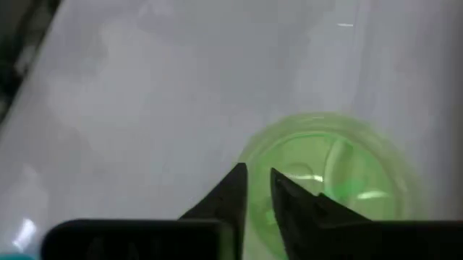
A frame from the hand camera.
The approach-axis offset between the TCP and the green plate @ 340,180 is 0.09m.
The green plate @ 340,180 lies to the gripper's right.
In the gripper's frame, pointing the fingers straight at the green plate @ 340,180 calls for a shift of 0.09m to the right and 0.06m down.
